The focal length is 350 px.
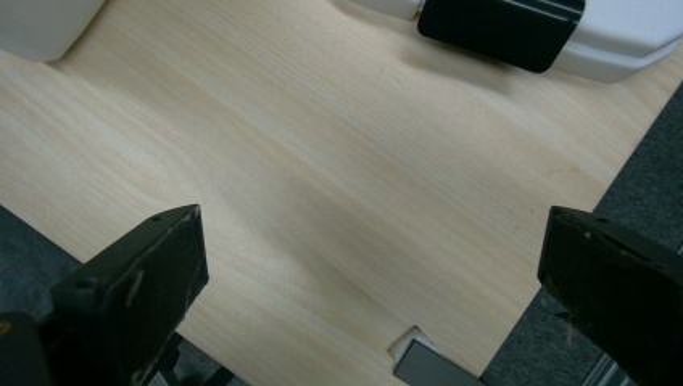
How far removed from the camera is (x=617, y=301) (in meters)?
0.069

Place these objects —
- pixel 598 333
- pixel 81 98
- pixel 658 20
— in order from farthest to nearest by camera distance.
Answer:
pixel 81 98 → pixel 658 20 → pixel 598 333

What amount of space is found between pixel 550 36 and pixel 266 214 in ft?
0.513

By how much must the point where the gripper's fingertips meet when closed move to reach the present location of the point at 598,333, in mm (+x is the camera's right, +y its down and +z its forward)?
(46, 22, -38)

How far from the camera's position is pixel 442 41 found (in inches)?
6.48

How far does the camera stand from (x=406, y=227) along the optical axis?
0.587 feet

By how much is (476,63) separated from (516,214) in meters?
0.082

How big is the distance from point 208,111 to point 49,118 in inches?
3.25

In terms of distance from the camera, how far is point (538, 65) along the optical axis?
0.163 metres

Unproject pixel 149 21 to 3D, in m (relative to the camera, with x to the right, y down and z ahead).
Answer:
(-0.100, -0.090, 0.181)

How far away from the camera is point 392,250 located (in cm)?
17.9

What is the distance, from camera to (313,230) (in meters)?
0.178

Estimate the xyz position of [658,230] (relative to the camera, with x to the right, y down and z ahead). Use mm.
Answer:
(726, 84, 793)

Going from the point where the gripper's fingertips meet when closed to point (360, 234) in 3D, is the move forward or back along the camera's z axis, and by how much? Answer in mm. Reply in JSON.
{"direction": "forward", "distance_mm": 66}

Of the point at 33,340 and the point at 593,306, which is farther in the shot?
the point at 593,306

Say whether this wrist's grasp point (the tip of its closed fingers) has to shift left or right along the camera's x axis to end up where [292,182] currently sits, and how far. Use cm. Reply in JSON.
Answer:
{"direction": "left", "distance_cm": 3.3}

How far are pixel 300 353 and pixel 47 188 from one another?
15.5 centimetres

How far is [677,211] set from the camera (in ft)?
2.600

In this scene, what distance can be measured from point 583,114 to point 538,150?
0.031 metres

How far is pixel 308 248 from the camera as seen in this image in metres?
0.178

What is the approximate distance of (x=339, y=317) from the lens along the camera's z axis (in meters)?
0.177

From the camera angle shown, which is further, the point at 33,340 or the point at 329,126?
the point at 329,126

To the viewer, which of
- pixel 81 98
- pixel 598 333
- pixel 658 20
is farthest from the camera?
pixel 81 98

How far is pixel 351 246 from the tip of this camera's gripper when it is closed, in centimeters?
6.9

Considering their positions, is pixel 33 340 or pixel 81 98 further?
pixel 81 98

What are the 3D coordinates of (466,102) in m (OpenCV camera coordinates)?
(0.066, -0.048, 0.181)
